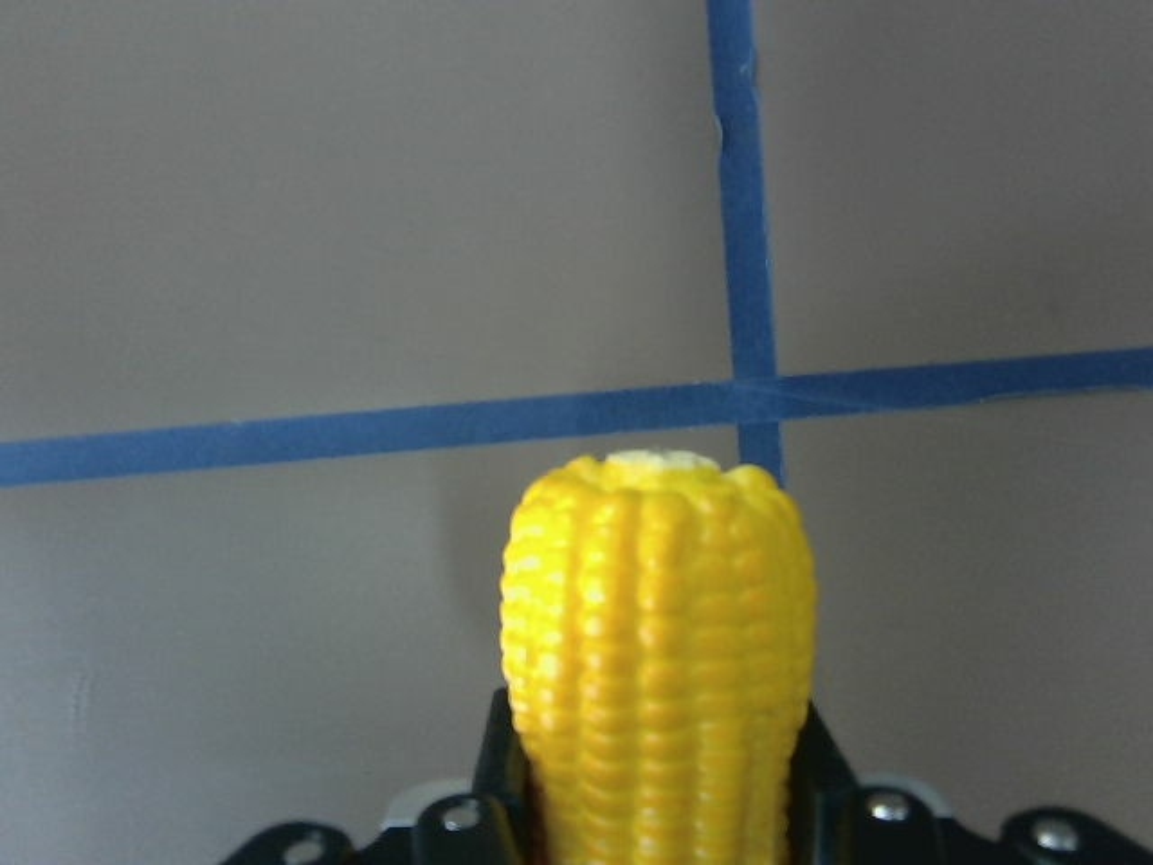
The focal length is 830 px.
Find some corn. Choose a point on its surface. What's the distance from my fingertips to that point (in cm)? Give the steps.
Where the fingertips would meet: pixel (645, 734), depth ≈ 16.0 cm
Corn: pixel (658, 595), depth ≈ 11.8 cm
Ahead = object depth - fingertip depth = 11.8 - 16.0 = -4.2 cm
Right of the fingertips ≈ -0.1 cm
Down from the fingertips ≈ -3.5 cm
Distance = sqrt(ahead^2 + right^2 + down^2) = sqrt((-4.2)^2 + (-0.1)^2 + (-3.5)^2) = 5.5 cm
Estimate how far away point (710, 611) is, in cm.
11.9
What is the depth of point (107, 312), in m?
0.18
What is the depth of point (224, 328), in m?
0.18
